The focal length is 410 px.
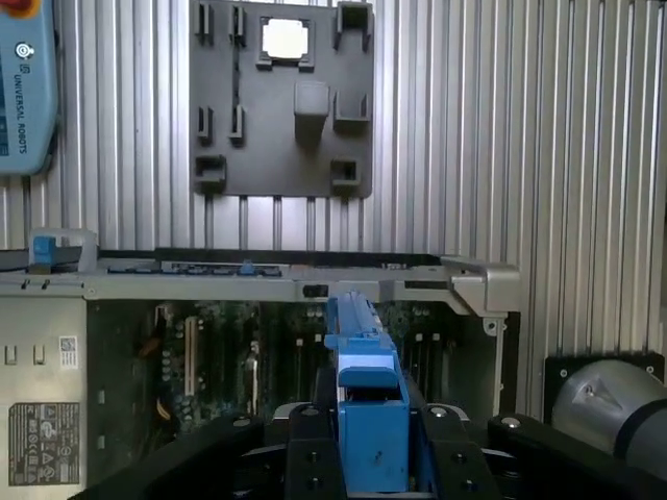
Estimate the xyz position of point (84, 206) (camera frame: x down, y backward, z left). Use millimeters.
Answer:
(-54, -454, 277)

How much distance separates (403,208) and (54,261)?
35.2cm

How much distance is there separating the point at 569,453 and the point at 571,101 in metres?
0.536

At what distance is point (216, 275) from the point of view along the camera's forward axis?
0.324m

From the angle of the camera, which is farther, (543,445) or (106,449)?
(106,449)

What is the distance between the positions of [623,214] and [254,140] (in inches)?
18.51

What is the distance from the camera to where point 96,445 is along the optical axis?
328 mm

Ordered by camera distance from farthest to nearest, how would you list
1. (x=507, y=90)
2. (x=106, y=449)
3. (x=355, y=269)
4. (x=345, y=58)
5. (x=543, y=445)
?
1. (x=507, y=90)
2. (x=345, y=58)
3. (x=355, y=269)
4. (x=106, y=449)
5. (x=543, y=445)

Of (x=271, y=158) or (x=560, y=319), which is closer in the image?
(x=271, y=158)

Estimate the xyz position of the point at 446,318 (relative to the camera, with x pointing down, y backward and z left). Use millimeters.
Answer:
(73, -473, -131)

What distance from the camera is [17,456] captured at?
0.309m

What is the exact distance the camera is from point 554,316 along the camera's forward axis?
51.8 cm

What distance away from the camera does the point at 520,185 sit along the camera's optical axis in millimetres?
502

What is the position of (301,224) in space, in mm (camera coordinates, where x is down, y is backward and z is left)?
(-35, -481, 37)

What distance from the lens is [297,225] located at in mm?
481

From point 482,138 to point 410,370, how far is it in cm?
29.2

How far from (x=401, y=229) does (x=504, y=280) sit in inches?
6.86

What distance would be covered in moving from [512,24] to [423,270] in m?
0.332

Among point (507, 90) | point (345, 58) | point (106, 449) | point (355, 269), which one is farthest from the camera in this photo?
point (507, 90)

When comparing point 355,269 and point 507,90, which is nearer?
point 355,269

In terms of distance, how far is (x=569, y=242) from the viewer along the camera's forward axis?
1.675ft

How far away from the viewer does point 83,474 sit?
1.032ft

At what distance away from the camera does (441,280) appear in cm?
34.6
